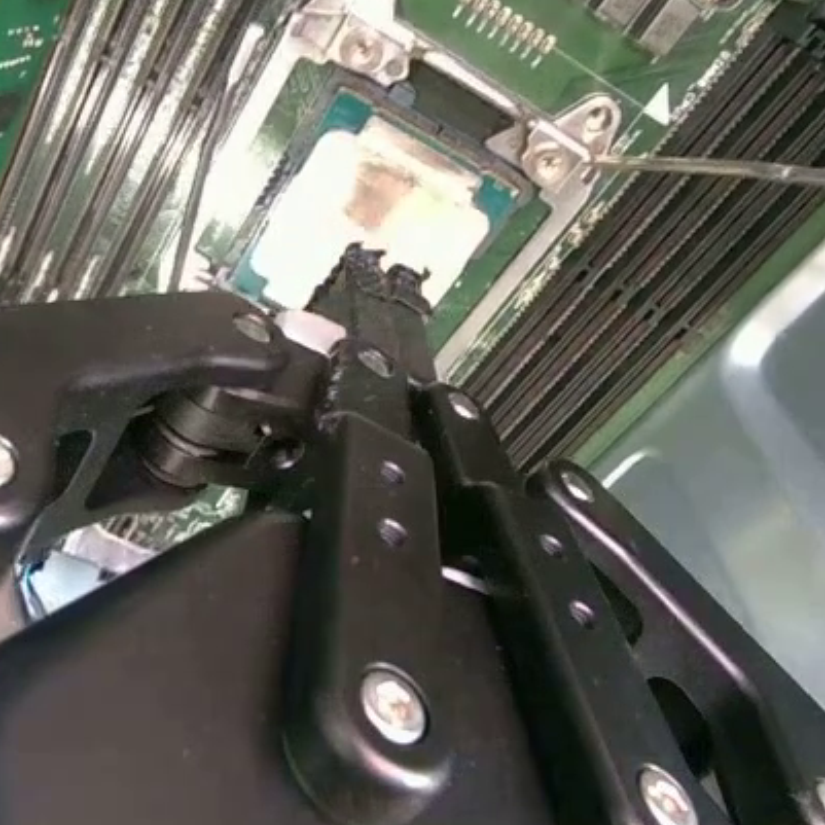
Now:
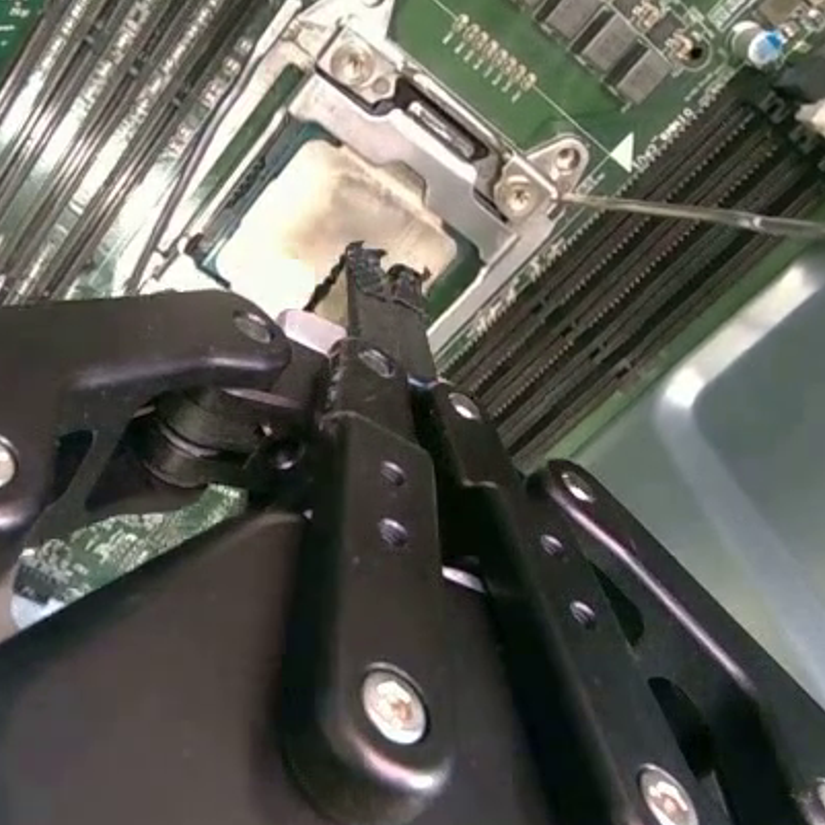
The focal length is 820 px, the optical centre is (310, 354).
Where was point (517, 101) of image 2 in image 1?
[538, 66]
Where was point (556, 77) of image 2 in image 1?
[577, 36]
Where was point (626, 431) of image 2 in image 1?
[691, 393]
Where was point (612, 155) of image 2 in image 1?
[646, 109]
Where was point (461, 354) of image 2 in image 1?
[511, 326]
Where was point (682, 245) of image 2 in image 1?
[732, 197]
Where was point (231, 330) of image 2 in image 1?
moved
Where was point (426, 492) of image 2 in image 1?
on the gripper
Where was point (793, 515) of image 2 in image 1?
out of view
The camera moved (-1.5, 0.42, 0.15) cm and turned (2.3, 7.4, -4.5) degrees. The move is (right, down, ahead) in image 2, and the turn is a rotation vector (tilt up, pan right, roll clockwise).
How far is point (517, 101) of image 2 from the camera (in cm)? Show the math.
Same point in image 1: (538, 66)
Lens distortion: small
Without the rotation = (538, 66) rotated by (-2.3, -7.4, 4.5) degrees = (445, 124)
Parallax in x = 445 - 517 = -72 px
Pixels from centre = 445 - 310 = 135 px
Depth = (focal length · move right - pixels from centre · move ahead) / parallax = (820 · (-1.5) - 135 · 0.15) / (-72) = (-1230 - 20.25) / (-72) = -1250.25 / (-72) = 17.4 cm
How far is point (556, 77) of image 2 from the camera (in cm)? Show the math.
Same point in image 1: (577, 36)
Lens distortion: small
Without the rotation = (577, 36) rotated by (-2.3, -7.4, 4.5) degrees = (483, 100)
Parallax in x = 483 - 556 = -73 px
Pixels from centre = 483 - 310 = 173 px
Depth = (focal length · move right - pixels from centre · move ahead) / parallax = (820 · (-1.5) - 173 · 0.15) / (-73) = (-1230 - 25.95) / (-73) = -1255.95 / (-73) = 17.2 cm
